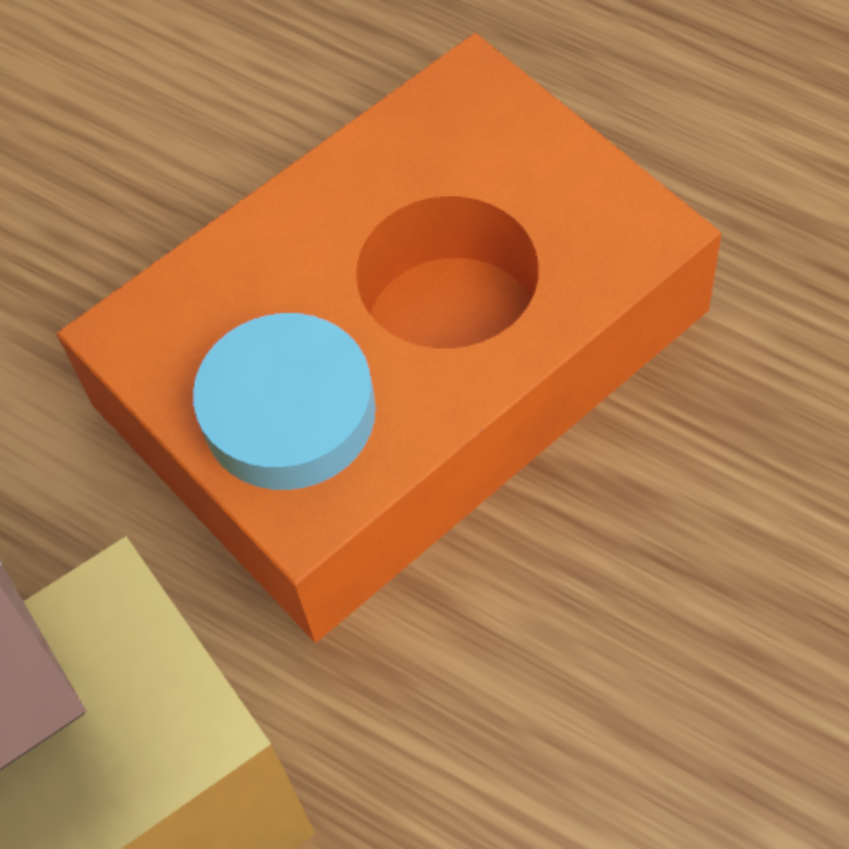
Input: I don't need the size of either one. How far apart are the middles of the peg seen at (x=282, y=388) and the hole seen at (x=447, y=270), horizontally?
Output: around 4.6 cm
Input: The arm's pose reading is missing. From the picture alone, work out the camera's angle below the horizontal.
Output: around 61°
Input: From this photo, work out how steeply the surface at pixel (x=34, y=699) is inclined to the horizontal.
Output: around 50°
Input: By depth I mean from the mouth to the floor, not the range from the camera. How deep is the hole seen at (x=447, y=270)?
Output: around 2.3 cm
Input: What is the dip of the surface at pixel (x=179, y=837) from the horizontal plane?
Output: around 90°
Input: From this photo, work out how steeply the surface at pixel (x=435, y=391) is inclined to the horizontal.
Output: around 0°
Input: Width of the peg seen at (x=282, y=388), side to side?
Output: around 3.5 cm
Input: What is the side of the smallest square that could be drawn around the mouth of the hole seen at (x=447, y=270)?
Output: around 3.8 cm
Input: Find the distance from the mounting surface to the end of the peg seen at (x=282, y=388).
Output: around 1.0 cm
